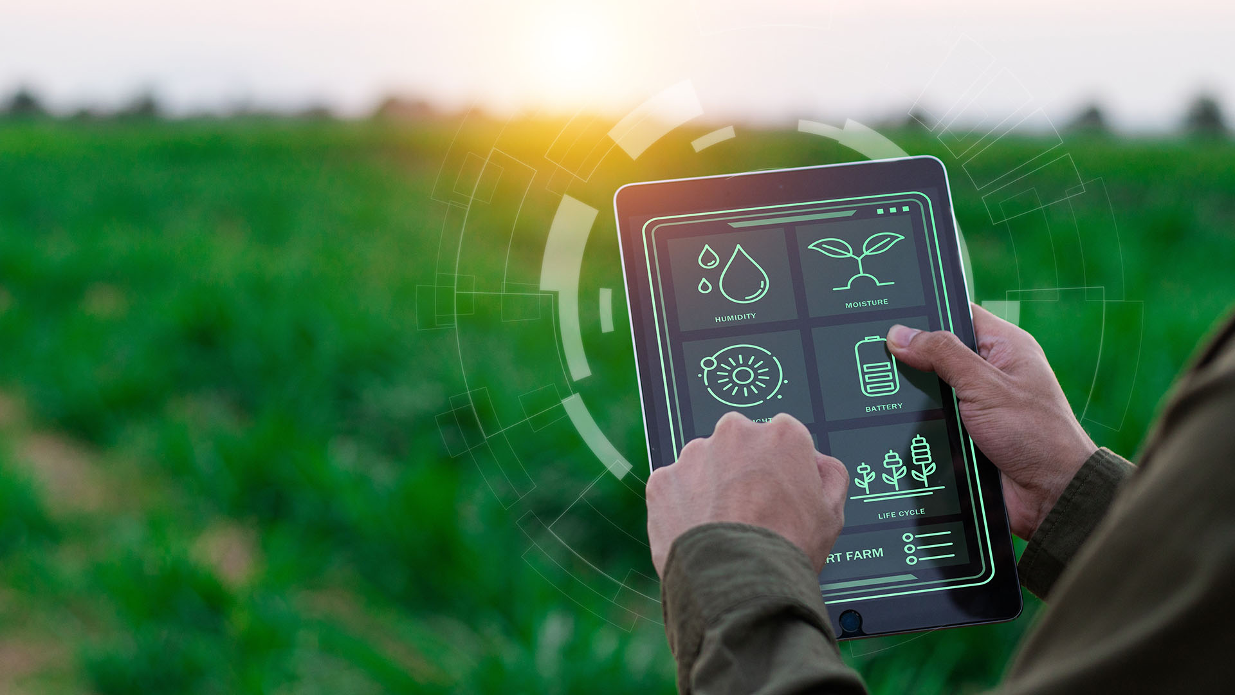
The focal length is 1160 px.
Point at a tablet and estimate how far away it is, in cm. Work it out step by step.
Position in the image: (829, 365)
Endpoints: (714, 179), (985, 621)
Span in the image = √((985 - 714)² + (621 - 179)²) = 518 px
Physical span ≈ 26.5 cm
Depth = focal length · physical span / span in the image = 1160 · 26.5 / 518 = 59.3 cm
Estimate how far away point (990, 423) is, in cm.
60.0
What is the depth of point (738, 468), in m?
0.52
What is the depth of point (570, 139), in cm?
64.7
